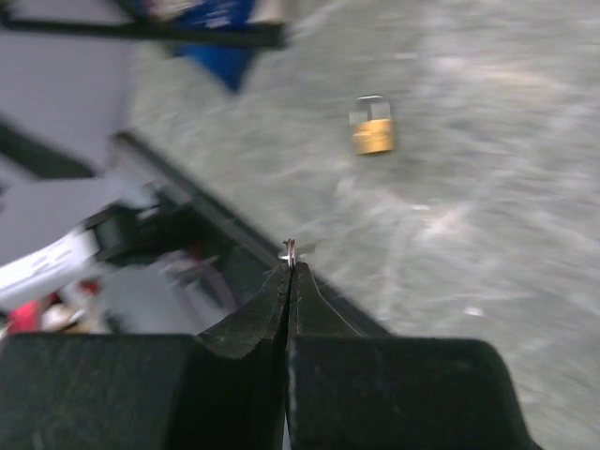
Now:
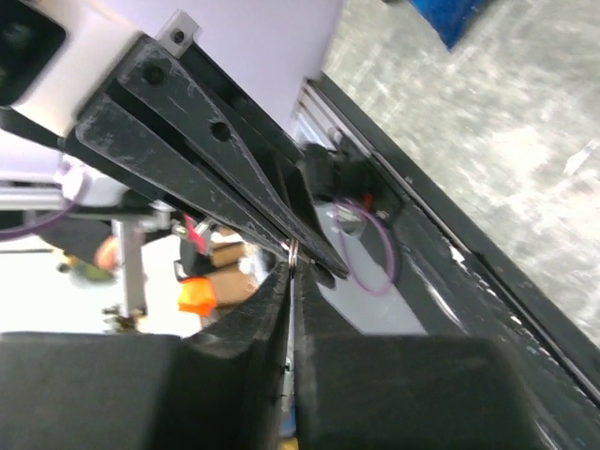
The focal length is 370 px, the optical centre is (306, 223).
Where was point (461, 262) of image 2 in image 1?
hidden
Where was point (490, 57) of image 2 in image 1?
[267, 103]
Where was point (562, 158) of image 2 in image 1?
[335, 184]
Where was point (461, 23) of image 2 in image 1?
[237, 75]
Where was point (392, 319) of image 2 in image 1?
hidden
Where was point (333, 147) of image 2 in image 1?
[155, 200]
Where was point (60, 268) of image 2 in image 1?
out of view
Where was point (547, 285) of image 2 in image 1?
[354, 293]
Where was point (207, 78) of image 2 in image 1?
moved
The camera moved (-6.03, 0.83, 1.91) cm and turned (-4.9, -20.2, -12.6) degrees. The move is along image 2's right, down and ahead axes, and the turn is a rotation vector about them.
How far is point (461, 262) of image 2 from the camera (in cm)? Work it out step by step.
Match in image 1: hidden, so can't triangulate
Estimated depth ~ 45.2 cm
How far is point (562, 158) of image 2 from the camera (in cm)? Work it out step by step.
Match in image 1: (335, 184)
Lens distortion: small
Without the rotation = (335, 184) rotated by (4.9, 20.2, 12.6) degrees = (489, 170)
Shift in x = 489 - 562 = -73 px
Pixels from centre = 489 - 306 = 183 px
Depth = (focal length * move right - pixels from centre * move ahead) / shift = (370 * (-6.03) - 183 * 1.91) / (-73) = (-2231.1 - 349.53) / (-73) = -2580.63 / (-73) = 35.4 cm
